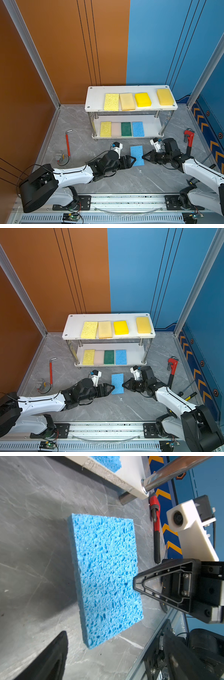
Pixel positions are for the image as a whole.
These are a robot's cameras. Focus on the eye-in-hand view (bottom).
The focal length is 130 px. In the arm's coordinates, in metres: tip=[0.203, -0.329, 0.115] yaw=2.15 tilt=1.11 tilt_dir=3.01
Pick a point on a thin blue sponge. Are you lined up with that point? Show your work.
Thin blue sponge: pixel (106, 576)
Spot straight below the gripper: (53, 624)
Gap right in the picture ≈ 0.019 m
Gap up in the picture ≈ 0.051 m
Picture right, in the arm's axes = (cos(yaw), sin(yaw)) = (cos(2.15), sin(2.15)) = (-0.547, 0.837)
Picture up, in the arm's axes = (-sin(yaw), cos(yaw)) = (-0.837, -0.547)
Move = gap right * picture right + gap up * picture up = 0.019 * (-0.547, 0.837) + 0.051 * (-0.837, -0.547) = (-0.053, -0.012) m
New position = tip + move = (0.203, -0.329) + (-0.053, -0.012) = (0.150, -0.341) m
Length of the move = sqrt((-0.053)^2 + (-0.012)^2) = 0.054 m
Lined up (within 0.02 m)? 0.054 >= 0.02, so no
